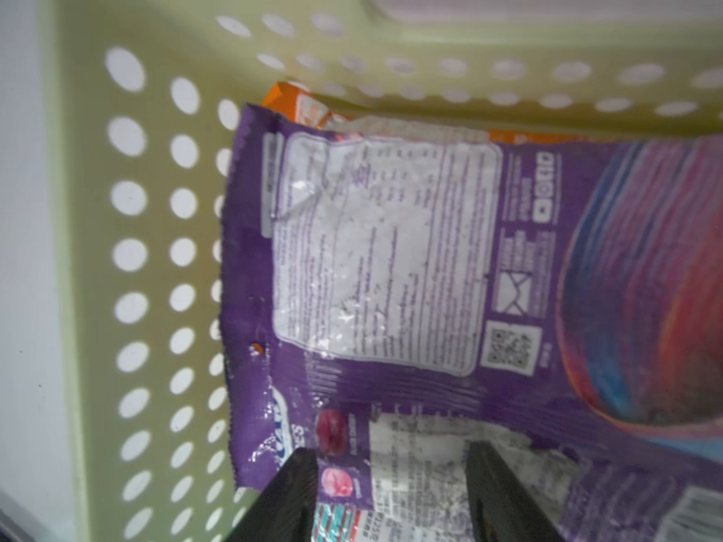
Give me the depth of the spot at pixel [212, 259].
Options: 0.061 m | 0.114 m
0.114 m

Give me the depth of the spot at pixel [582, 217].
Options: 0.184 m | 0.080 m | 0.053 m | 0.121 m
0.080 m

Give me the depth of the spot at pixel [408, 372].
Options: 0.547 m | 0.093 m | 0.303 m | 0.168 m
0.093 m

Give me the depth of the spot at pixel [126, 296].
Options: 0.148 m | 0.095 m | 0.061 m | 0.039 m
0.095 m

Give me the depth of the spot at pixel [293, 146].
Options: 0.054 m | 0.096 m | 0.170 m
0.096 m

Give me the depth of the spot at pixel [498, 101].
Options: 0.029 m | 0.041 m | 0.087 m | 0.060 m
0.087 m

